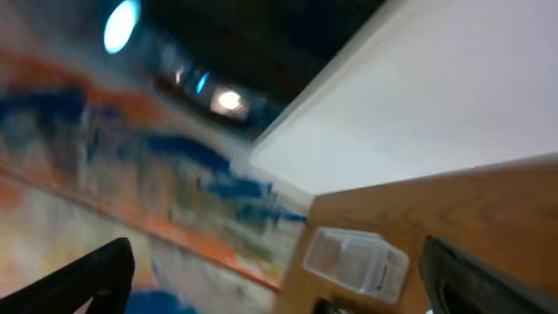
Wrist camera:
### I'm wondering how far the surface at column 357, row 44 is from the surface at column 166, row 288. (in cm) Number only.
106

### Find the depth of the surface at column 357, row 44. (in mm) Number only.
464

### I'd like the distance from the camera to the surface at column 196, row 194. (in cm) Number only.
116

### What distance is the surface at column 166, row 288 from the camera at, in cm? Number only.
106

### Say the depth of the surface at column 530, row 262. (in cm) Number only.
42

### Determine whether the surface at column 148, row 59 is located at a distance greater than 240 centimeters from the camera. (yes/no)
No

